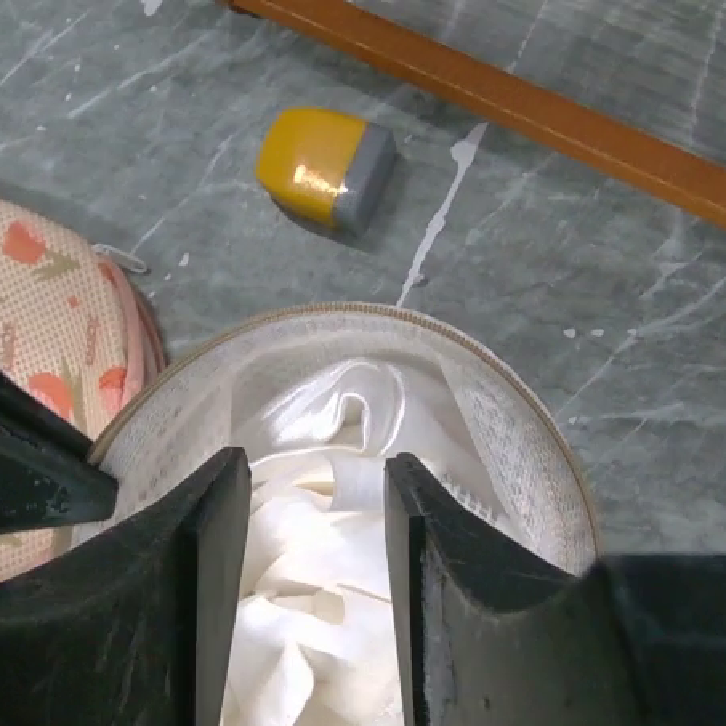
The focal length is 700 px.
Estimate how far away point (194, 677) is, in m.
0.099
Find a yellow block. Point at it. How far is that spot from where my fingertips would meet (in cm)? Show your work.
Where the fingertips would meet: at (315, 469), depth ≈ 14.9 cm
Yellow block: at (313, 137), depth ≈ 29.3 cm
Ahead = object depth - fingertip depth = 29.3 - 14.9 = 14.4 cm
Right of the fingertips ≈ -0.7 cm
Down from the fingertips ≈ -12.2 cm
Distance = √(ahead² + right² + down²) = √(14.4² + (-0.7)² + (-12.2)²) = 18.9 cm
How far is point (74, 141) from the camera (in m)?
0.342
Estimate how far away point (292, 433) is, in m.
0.196
